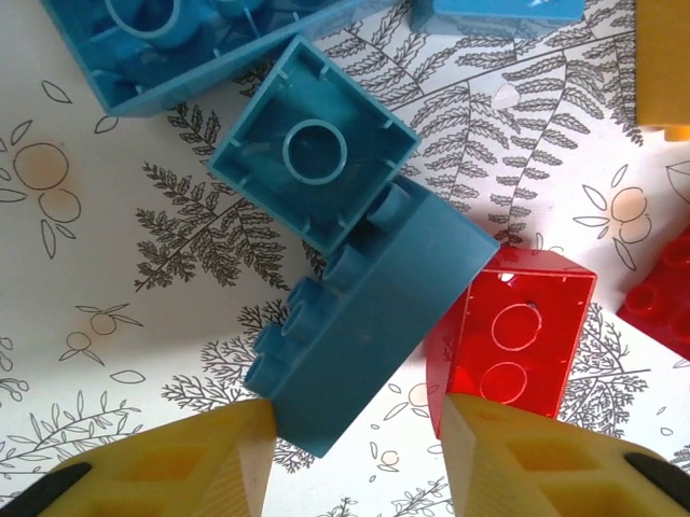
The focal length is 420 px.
**Question:** Suppose the red lego at <512, 345> gets packed so it sits right over the blue lego at <367, 312>. In the photo, does the red lego at <512, 345> move right or left?
**Answer:** left

**Question:** From the camera's view, is the claim 'the blue lego at <367, 312> is not right of the red lego at <512, 345>' mistaken?
**Answer:** no

